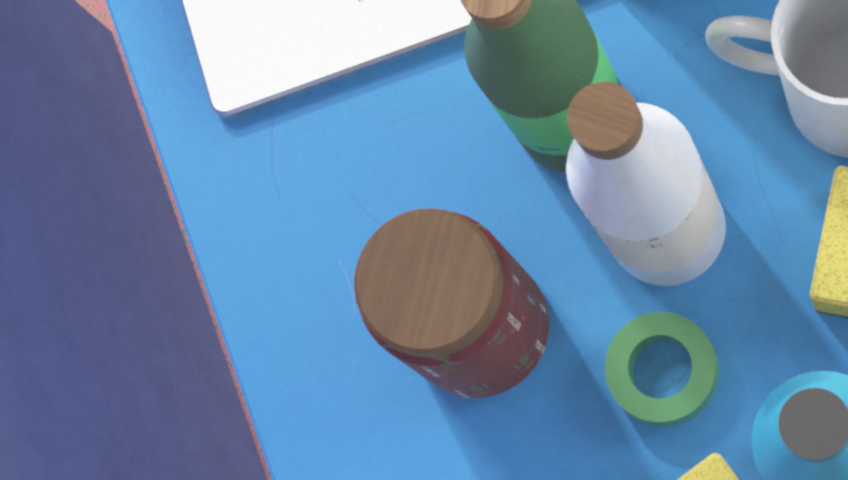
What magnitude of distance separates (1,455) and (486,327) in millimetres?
349

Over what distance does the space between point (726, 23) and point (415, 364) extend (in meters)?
0.22

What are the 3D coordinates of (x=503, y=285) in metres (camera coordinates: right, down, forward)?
(0.037, 0.021, 1.160)

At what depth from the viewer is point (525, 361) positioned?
123.9 cm

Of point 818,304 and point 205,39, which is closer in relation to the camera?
point 818,304

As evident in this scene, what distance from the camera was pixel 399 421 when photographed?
127.9 centimetres

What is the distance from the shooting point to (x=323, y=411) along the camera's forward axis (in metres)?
1.29

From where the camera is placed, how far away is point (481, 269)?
3.762 feet

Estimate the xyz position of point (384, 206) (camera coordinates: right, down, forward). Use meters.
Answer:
(-0.021, -0.018, 1.303)

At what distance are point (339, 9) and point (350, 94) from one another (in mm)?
45

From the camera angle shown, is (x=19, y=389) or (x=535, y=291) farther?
(x=19, y=389)

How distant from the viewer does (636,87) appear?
1.29 m

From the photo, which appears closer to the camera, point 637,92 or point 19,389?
point 637,92

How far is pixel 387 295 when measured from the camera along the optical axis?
1.15 meters

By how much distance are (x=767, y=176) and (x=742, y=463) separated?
14.6cm

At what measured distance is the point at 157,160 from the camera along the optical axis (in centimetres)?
204.4

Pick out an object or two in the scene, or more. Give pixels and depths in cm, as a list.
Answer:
- jar (451,302): 114.6 cm
- bottle (642,186): 110.2 cm

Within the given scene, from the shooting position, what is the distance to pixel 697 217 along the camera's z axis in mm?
1169
